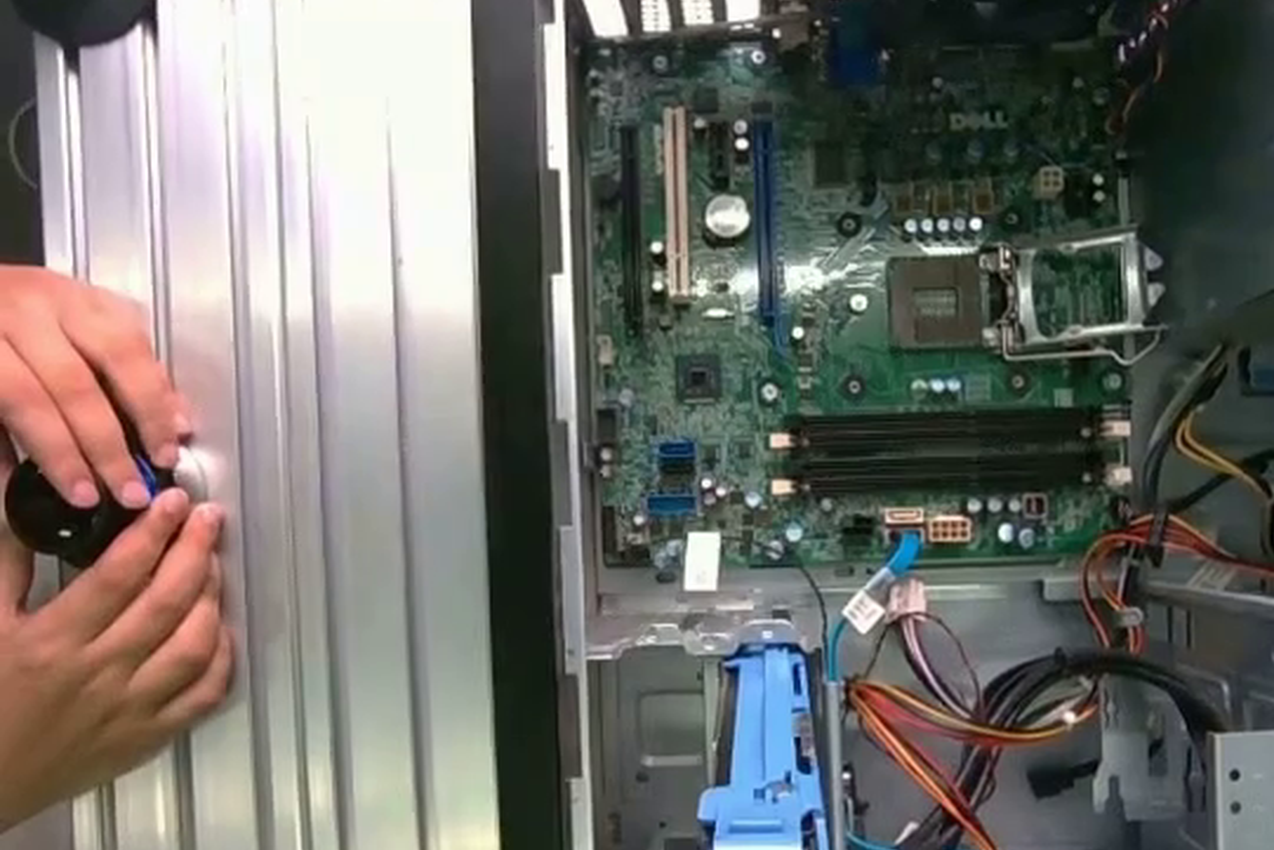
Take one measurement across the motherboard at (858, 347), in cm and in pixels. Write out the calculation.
Actual span ≈ 22.9 cm
Opposite edges: (853, 66), (862, 563)
Span in the image = sqrt((862 - 853)^2 + (563 - 66)^2) = 497 px
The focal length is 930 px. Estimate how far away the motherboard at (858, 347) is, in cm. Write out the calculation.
Distance from the camera = focal length * actual span / span in the image = 930 * 22.9 / 497 = 42.9 cm
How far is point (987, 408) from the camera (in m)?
0.429
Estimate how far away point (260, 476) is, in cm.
45.3
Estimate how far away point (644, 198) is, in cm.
42.7
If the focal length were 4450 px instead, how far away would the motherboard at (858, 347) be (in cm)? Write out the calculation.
Distance from the camera = focal length * actual span / span in the image = 4450 * 22.9 / 497 = 205.0 cm
